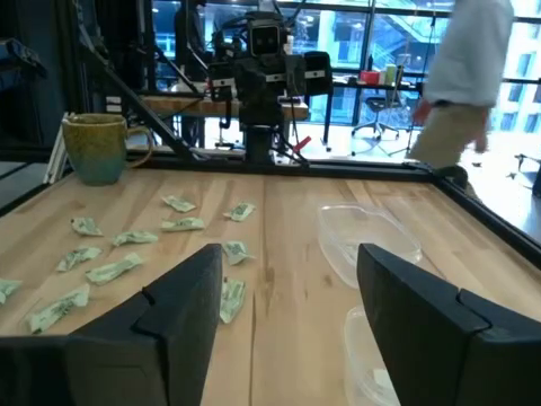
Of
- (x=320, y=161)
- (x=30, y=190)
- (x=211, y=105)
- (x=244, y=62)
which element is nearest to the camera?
(x=244, y=62)

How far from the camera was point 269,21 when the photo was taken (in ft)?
1.856

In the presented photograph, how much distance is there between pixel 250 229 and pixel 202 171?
274 millimetres

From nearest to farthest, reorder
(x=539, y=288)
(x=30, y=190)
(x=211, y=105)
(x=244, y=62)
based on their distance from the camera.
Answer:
(x=539, y=288)
(x=244, y=62)
(x=30, y=190)
(x=211, y=105)

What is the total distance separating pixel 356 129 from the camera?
166.36 inches

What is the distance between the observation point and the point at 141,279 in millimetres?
395

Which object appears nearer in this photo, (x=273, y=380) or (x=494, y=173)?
(x=273, y=380)

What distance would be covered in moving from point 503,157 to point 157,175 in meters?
4.416

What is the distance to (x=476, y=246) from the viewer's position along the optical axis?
51.4cm

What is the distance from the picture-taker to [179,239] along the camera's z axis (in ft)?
1.585

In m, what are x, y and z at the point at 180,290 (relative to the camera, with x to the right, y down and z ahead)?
(-0.018, 0.018, 0.075)

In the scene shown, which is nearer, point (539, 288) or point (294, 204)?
point (539, 288)

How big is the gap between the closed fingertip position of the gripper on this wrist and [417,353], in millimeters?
42

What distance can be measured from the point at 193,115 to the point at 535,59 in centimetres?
455.5

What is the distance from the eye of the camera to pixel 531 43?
428.5 centimetres

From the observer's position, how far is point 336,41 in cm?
418.7

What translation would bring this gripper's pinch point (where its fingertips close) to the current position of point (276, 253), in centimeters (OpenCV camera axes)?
(-0.1, 4.5, 35.6)

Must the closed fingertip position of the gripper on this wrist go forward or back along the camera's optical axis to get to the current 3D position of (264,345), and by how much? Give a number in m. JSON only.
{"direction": "forward", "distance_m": 0.208}

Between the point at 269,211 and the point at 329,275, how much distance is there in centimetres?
18.7

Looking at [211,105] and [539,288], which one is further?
[211,105]

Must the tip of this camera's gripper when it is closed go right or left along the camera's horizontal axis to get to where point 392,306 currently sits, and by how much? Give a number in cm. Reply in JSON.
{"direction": "right", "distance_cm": 2.0}

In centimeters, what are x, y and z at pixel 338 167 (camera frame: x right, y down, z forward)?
(14.3, -7.5, 77.4)

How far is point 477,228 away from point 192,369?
598 mm

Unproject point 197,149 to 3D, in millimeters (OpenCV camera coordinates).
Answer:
(-162, -120, 818)

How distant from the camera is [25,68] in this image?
33.47 inches

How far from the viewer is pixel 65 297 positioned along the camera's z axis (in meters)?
0.349

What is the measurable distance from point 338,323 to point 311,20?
437.0 centimetres
